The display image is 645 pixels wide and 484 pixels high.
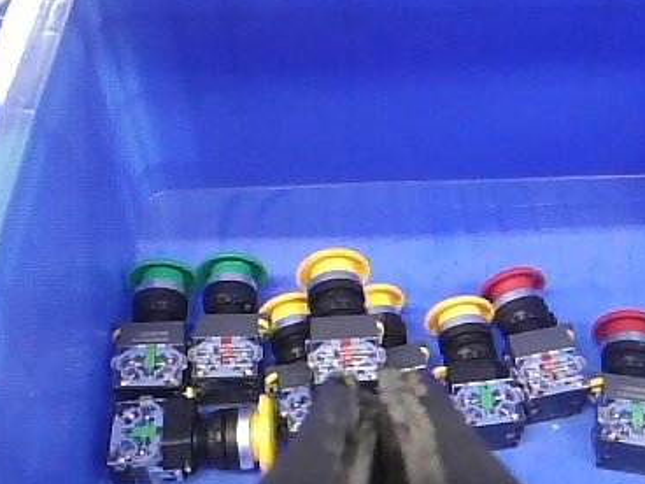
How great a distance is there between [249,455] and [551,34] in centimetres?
27.3

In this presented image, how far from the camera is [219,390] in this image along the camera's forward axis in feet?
1.41

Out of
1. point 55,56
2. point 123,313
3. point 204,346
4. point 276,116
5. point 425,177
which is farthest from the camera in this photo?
point 425,177

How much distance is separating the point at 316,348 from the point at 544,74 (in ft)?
0.69

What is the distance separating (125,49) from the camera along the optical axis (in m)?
0.47

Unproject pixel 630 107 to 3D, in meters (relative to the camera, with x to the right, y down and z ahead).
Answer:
(0.185, -0.081, 0.507)

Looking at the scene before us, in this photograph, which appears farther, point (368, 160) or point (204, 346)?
point (368, 160)

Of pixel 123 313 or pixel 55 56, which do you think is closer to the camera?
pixel 55 56

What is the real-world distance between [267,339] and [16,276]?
0.521 feet

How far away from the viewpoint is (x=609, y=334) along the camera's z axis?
1.460 feet

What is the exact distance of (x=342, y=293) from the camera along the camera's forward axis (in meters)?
0.43

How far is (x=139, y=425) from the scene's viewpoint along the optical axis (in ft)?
1.35

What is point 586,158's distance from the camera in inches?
21.17

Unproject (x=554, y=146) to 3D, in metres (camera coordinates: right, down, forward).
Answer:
(0.145, -0.060, 0.530)

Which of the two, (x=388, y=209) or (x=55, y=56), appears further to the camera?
(x=388, y=209)

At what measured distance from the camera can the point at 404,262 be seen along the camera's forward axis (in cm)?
51.2

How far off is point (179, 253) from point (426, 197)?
0.16 meters

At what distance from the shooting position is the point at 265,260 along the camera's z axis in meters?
0.51

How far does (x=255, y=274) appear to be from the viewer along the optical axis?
48.0 centimetres

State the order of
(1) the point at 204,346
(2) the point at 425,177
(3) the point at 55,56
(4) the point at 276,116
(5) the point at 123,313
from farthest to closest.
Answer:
(2) the point at 425,177 → (4) the point at 276,116 → (5) the point at 123,313 → (1) the point at 204,346 → (3) the point at 55,56

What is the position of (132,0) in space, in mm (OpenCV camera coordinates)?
(-97, -124, 448)

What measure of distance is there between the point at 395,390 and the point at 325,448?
1.8 centimetres

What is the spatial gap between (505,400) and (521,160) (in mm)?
181
